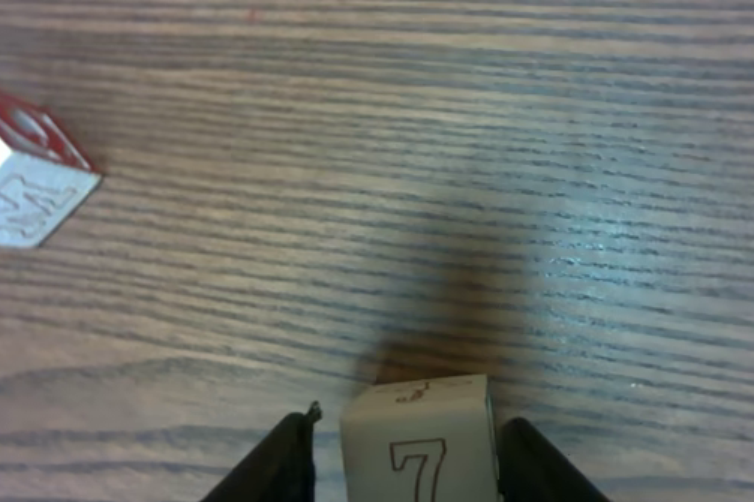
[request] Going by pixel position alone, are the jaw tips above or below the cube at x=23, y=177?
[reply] Below
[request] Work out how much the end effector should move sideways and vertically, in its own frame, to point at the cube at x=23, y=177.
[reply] 10.0 cm to the left; 4.2 cm up
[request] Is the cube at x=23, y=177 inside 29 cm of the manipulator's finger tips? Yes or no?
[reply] Yes
